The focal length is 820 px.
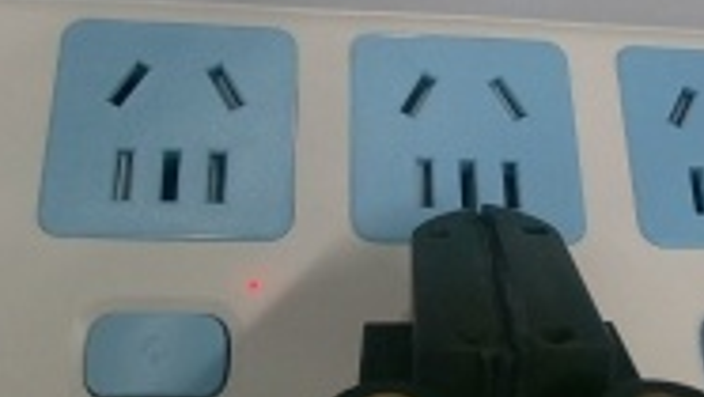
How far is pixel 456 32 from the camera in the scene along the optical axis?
0.129m

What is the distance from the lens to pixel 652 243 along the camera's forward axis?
0.390 feet

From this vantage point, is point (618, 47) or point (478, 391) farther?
point (618, 47)

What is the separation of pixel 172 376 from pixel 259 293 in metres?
0.015

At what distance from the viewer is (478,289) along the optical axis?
0.275 ft

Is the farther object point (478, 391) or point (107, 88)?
point (107, 88)

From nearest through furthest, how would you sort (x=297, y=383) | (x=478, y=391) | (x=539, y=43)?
1. (x=478, y=391)
2. (x=297, y=383)
3. (x=539, y=43)

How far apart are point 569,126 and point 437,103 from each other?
21 millimetres

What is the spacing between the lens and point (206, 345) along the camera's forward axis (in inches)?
4.26

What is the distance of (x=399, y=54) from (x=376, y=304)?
0.039 m

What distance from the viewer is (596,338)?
0.076 m

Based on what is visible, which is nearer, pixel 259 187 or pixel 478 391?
pixel 478 391

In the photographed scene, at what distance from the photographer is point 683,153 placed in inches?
4.90

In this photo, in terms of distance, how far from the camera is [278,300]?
11.1cm

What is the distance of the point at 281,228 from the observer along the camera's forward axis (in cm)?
11.5

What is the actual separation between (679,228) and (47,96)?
0.308 feet

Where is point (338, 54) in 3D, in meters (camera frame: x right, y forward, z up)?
(-0.002, 0.126, 0.022)

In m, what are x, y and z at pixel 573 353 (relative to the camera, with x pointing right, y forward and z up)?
(0.021, 0.075, -0.014)

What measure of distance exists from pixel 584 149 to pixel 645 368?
0.111 ft

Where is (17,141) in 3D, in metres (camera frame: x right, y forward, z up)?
(-0.046, 0.117, 0.008)

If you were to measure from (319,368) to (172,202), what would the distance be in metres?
0.031

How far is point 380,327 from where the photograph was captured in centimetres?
10.8

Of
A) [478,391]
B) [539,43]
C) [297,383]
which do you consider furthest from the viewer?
[539,43]
